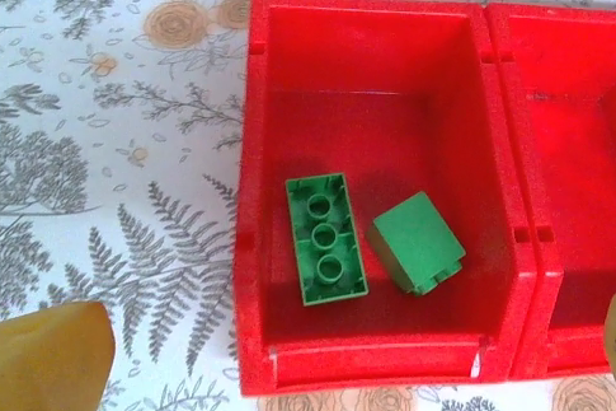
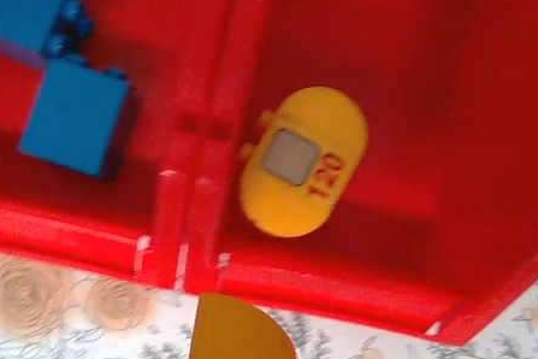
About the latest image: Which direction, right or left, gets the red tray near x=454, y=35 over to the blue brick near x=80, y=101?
Left

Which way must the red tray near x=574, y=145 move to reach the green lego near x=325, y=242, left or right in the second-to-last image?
Left

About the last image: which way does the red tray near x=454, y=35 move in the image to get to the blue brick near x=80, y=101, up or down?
Down

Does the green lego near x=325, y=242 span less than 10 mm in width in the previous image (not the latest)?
No

